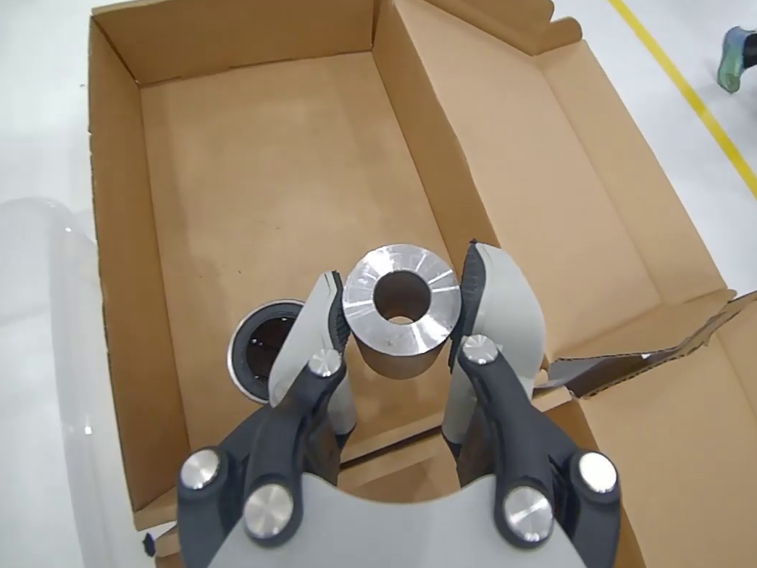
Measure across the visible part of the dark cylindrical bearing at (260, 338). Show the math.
Real size ~ 4.4 cm
Edges: (241, 391), (274, 301)
Size in pixels = sqrt((274 - 241)**2 + (391 - 301)**2) = 96 px
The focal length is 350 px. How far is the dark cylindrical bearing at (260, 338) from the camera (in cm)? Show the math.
Distance = focal length * real size / size in pixels = 350 * 4.4 / 96 = 16.0 cm
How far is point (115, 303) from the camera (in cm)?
17.2
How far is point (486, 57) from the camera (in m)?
0.30
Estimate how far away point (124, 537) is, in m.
0.19
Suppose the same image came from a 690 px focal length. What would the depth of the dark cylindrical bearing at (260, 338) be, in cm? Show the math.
Distance = focal length * real size / size in pixels = 690 * 4.4 / 96 = 31.6 cm
